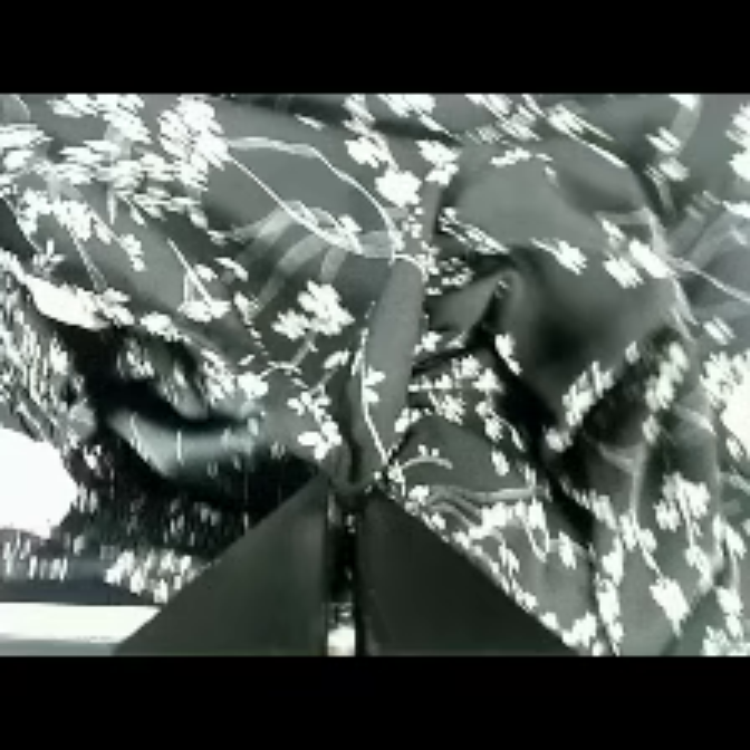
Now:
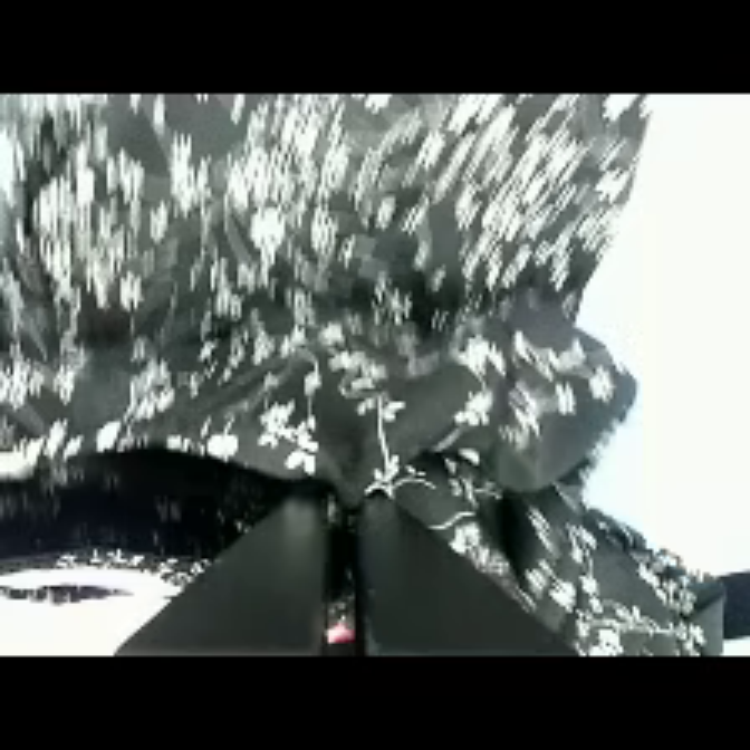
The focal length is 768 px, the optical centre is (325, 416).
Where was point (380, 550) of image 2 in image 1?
on the gripper
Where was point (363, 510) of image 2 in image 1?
on the gripper
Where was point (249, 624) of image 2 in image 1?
on the gripper
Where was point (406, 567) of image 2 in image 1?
on the gripper
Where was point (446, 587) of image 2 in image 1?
on the gripper
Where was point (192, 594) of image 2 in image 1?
on the gripper
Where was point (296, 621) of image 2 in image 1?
on the gripper
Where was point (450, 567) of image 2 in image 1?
on the gripper
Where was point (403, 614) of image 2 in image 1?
on the gripper
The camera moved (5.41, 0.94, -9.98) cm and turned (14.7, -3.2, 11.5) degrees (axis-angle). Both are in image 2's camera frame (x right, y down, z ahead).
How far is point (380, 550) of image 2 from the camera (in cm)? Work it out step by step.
Same point in image 1: it moves with the camera, so can't triangulate
Depth by eye ≈ 12.1 cm
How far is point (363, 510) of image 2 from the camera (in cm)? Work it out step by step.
Same point in image 1: it moves with the camera, so can't triangulate
Depth by eye ≈ 13.8 cm
